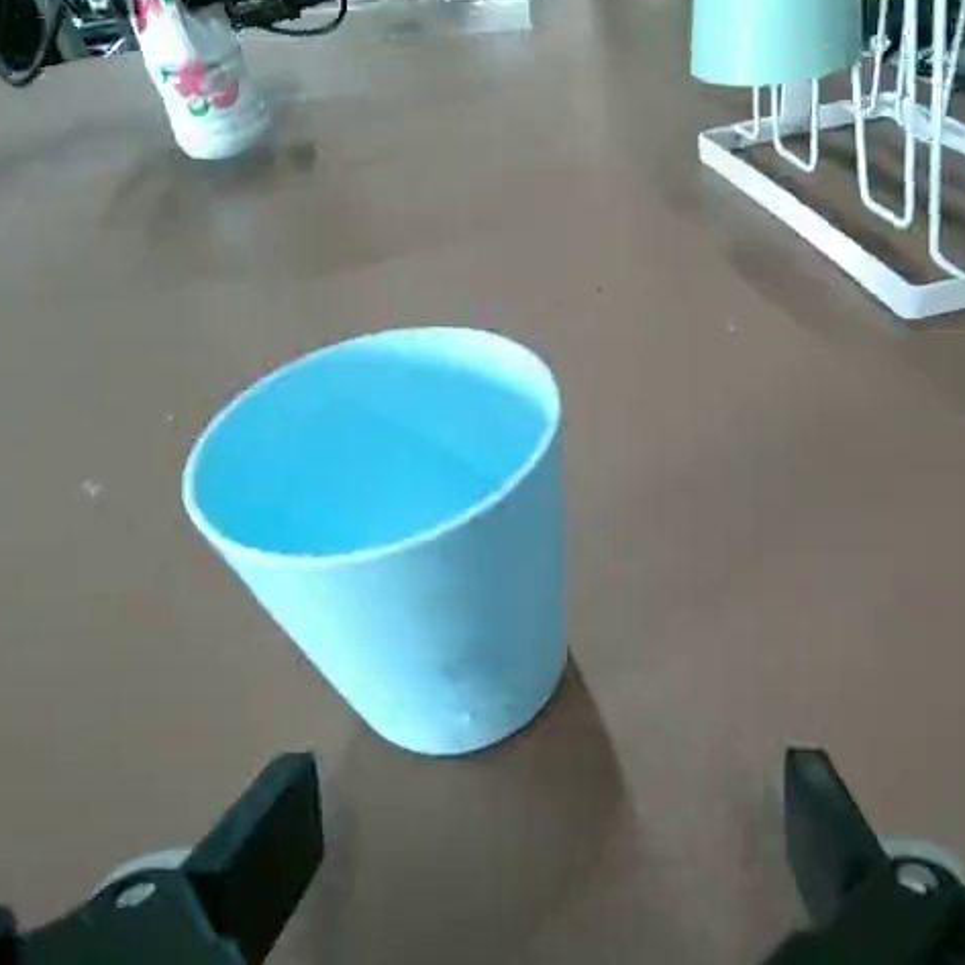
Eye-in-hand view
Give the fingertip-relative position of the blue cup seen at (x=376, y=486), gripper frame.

Left by 4.9 centimeters / up by 4.7 centimeters / forward by 5.0 centimeters

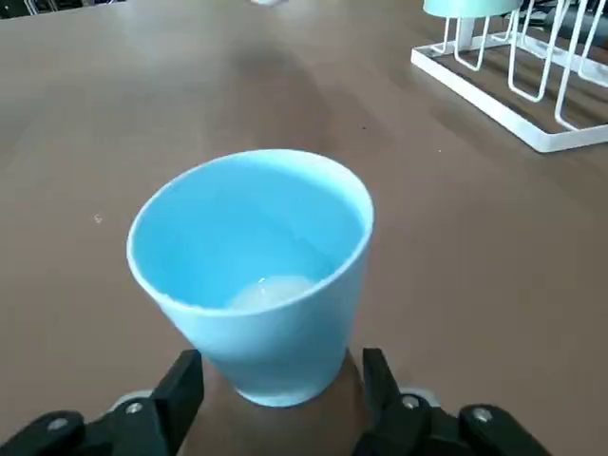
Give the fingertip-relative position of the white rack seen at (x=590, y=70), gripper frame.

Right by 27.7 centimeters / up by 18.1 centimeters / forward by 21.3 centimeters

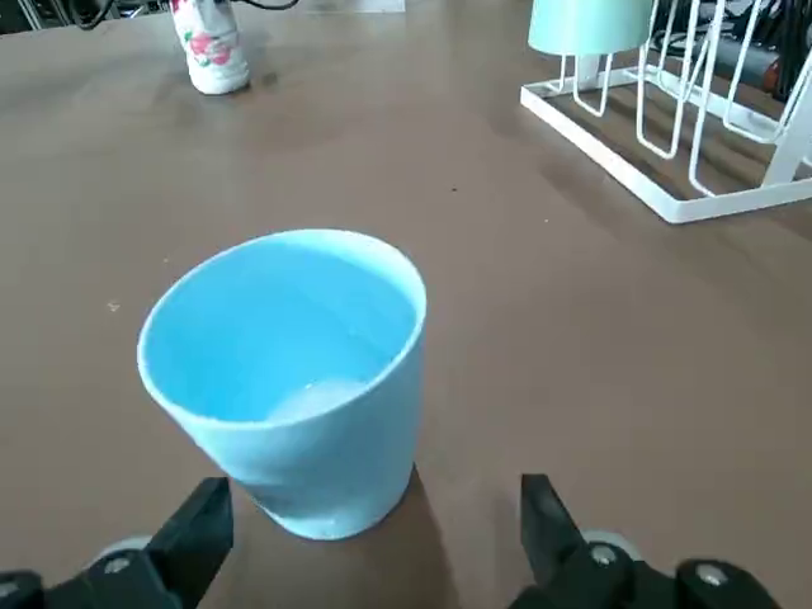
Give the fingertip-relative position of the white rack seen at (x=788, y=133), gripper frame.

Right by 21.8 centimeters / up by 13.6 centimeters / forward by 13.1 centimeters

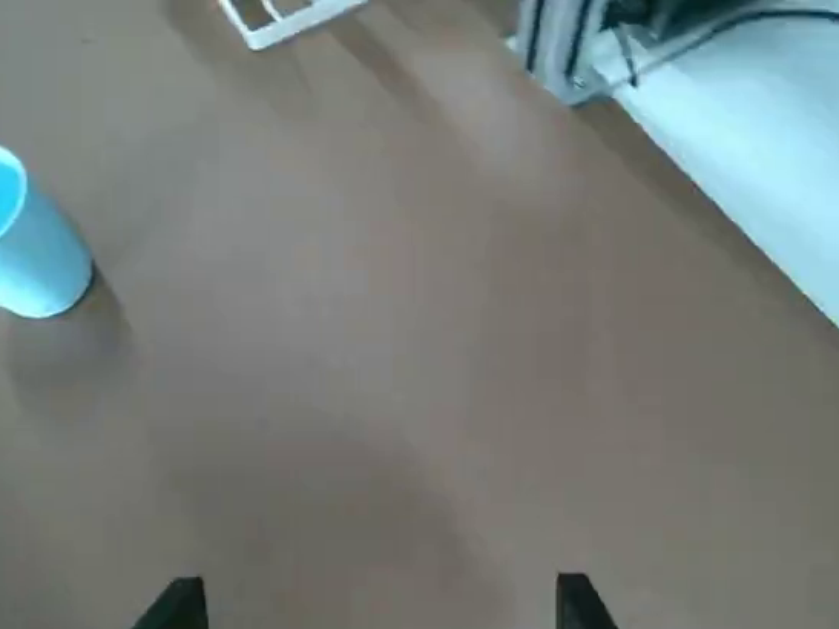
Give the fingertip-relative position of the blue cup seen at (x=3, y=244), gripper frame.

Left by 20.9 centimeters / up by 10.2 centimeters / forward by 16.4 centimeters

